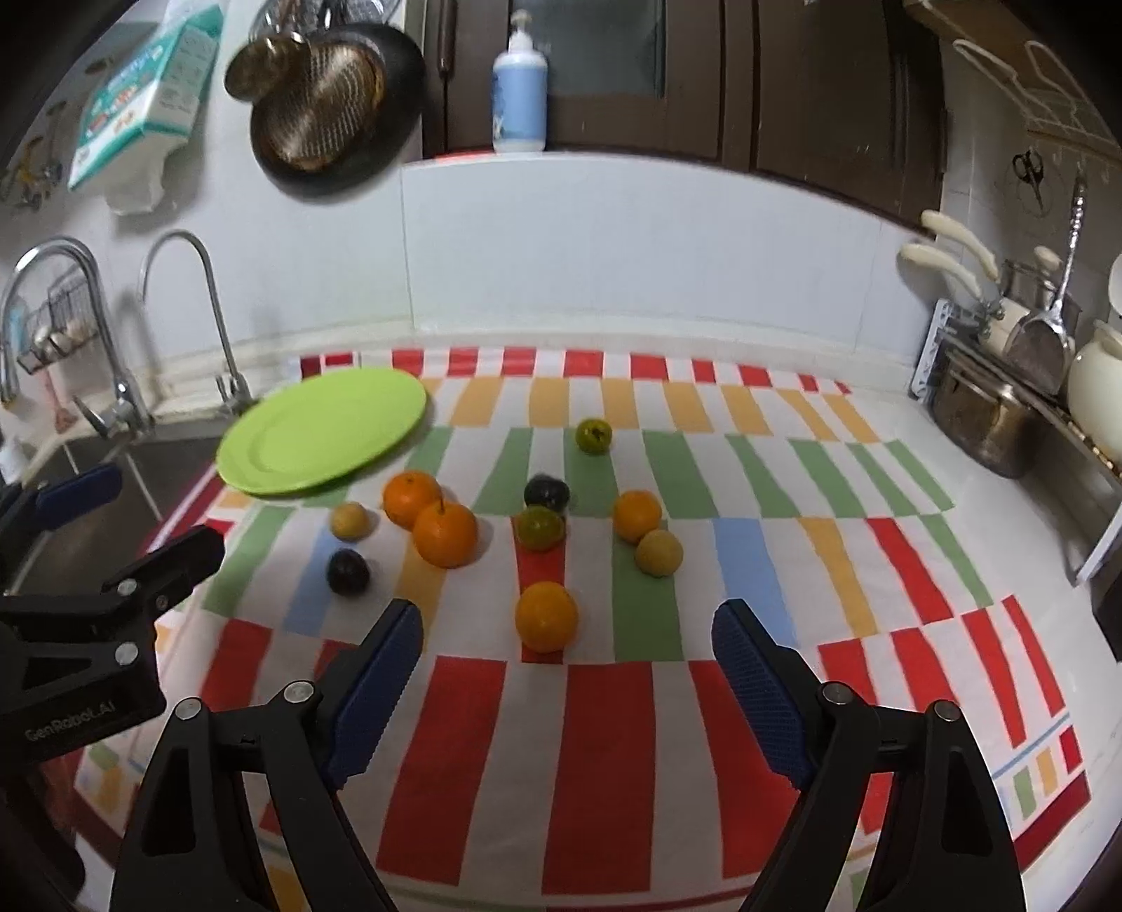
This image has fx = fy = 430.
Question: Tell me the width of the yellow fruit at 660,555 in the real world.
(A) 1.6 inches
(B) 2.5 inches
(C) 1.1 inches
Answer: (C)

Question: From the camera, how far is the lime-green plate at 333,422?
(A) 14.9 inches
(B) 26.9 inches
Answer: (A)

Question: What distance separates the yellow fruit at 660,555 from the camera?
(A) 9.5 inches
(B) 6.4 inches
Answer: (A)

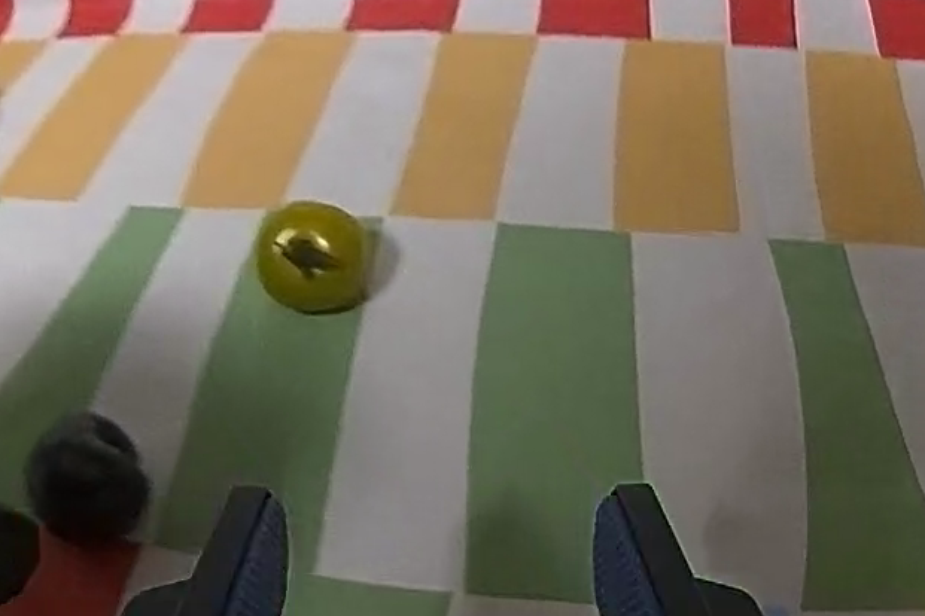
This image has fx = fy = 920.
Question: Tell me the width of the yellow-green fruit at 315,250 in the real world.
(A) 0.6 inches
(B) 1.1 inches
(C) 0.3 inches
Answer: (B)

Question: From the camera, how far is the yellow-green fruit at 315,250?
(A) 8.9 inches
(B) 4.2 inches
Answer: (A)

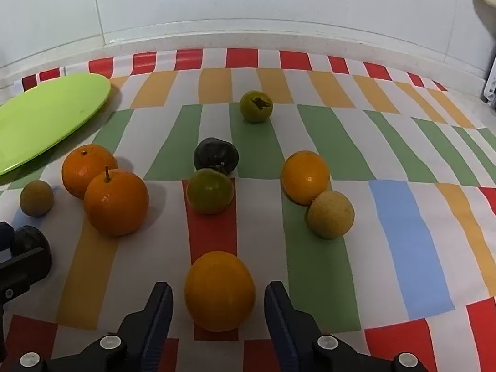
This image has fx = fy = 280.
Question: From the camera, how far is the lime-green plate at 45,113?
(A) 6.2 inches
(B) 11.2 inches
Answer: (B)

